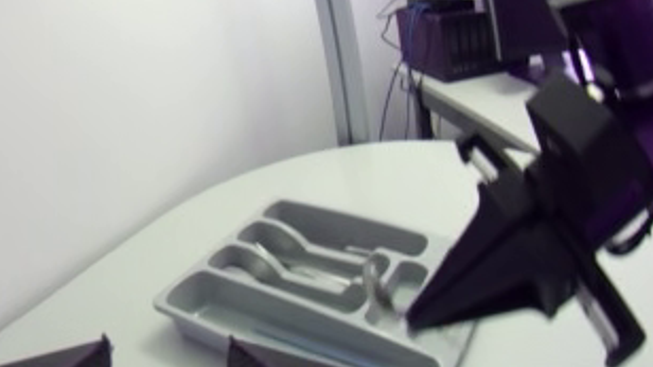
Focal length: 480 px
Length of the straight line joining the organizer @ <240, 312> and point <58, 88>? 0.449 m
